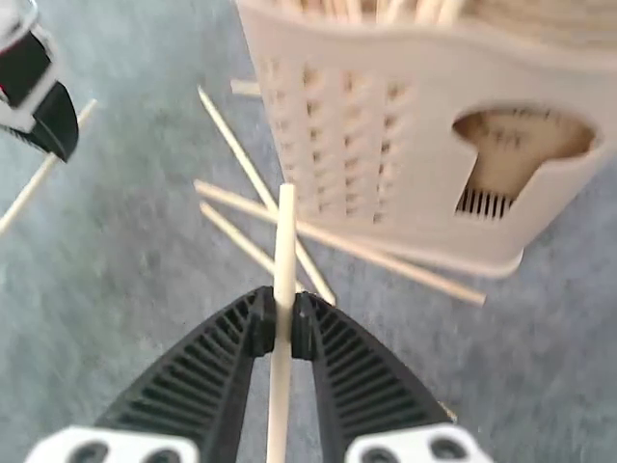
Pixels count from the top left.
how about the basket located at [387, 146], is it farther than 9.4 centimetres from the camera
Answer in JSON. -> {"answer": true}
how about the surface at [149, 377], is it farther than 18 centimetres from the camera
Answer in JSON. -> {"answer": false}
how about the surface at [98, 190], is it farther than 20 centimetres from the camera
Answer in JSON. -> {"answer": true}
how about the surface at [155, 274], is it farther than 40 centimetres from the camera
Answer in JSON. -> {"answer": false}
